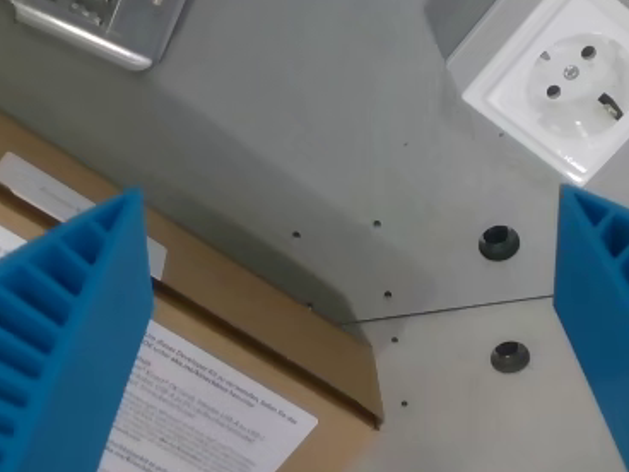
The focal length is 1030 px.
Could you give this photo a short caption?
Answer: Blue gripper above a grey work surface
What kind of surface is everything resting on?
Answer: It's a plain grey surface with a seam and several holes in it.
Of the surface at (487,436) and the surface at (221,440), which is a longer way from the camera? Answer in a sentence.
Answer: The surface at (487,436) is deeper.
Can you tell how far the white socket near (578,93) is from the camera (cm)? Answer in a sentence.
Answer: Its depth is about 38.8 cm.
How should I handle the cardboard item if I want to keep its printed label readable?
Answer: Hold it by the edges, off the label
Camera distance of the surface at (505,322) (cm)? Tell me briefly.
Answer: Estimated at 47.6 cm.
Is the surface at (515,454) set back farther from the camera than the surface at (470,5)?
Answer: yes
